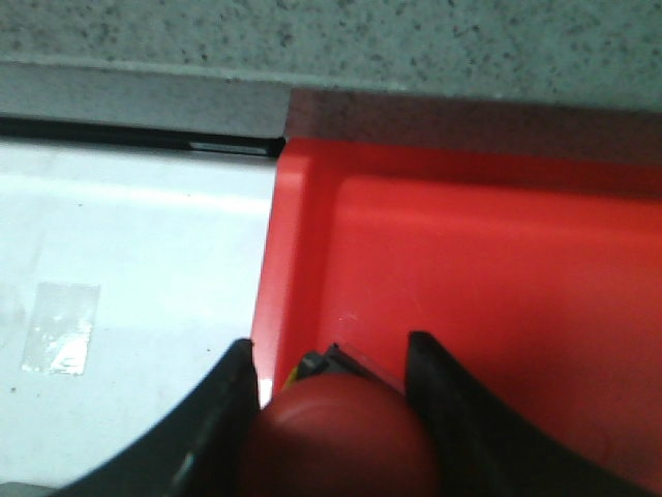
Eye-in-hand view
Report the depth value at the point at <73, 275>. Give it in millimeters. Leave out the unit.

246

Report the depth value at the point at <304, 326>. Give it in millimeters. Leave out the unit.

217

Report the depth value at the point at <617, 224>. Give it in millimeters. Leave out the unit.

232

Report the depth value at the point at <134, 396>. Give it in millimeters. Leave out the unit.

228

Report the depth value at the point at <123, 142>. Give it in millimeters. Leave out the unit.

266

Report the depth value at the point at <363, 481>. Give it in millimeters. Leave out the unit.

89

